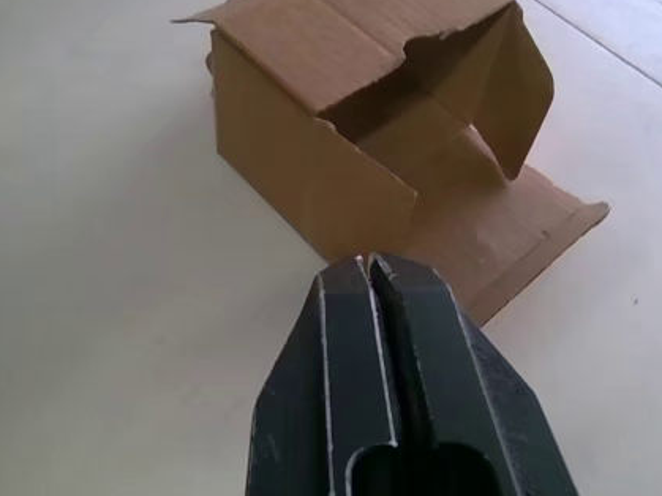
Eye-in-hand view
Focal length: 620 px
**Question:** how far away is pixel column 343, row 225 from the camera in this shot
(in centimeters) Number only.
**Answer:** 23.5

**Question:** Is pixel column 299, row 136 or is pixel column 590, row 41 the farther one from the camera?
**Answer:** pixel column 590, row 41

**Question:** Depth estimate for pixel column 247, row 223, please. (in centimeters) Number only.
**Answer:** 26.7

